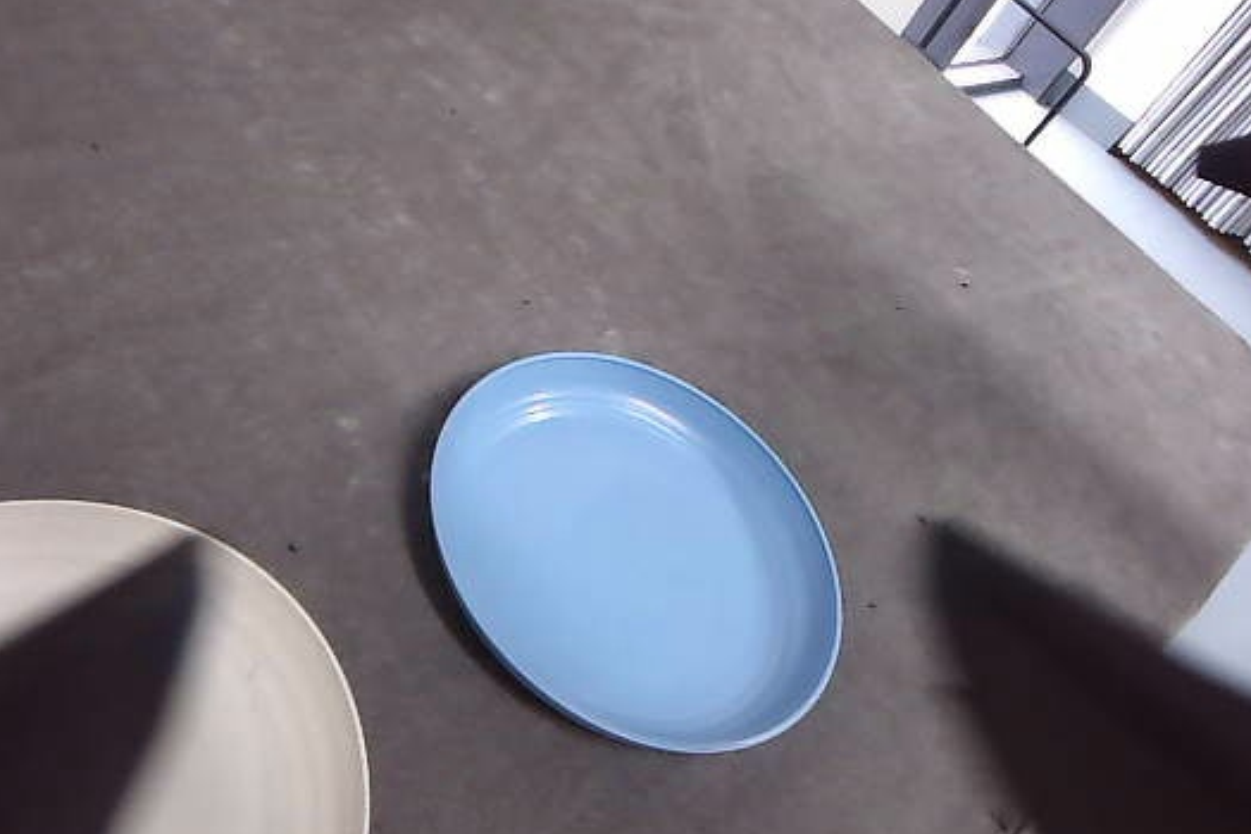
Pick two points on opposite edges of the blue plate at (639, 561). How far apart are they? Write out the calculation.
Real size ≈ 19.9 cm
Opposite edges: (470, 389), (799, 718)
Size in pixels = √((799 − 470)² + (718 − 389)²) = 465 px
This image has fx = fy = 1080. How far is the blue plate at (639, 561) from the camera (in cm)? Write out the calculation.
Distance = focal length × real size ÷ size in pixels = 1080 × 19.9 ÷ 465 = 46.2 cm
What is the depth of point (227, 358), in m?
0.485
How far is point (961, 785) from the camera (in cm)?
48.8
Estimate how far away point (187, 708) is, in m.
0.373
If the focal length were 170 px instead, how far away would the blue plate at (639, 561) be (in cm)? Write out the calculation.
Distance = focal length × real size ÷ size in pixels = 170 × 19.9 ÷ 465 = 7.3 cm
